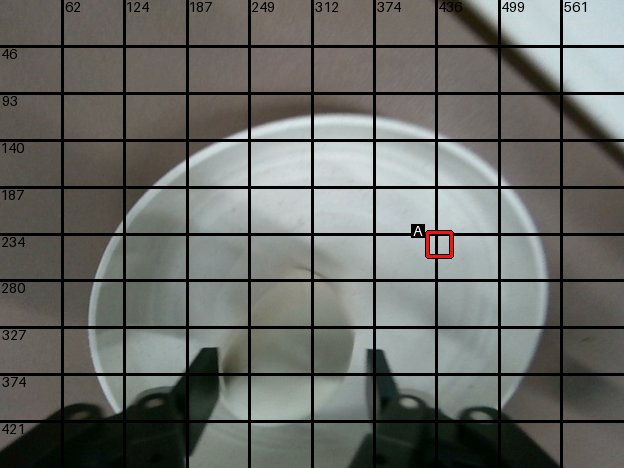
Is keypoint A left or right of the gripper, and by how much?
right: 6.6 centimeters
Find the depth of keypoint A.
16.8 centimeters
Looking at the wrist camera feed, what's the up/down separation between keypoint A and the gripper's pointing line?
up: 5.9 centimeters
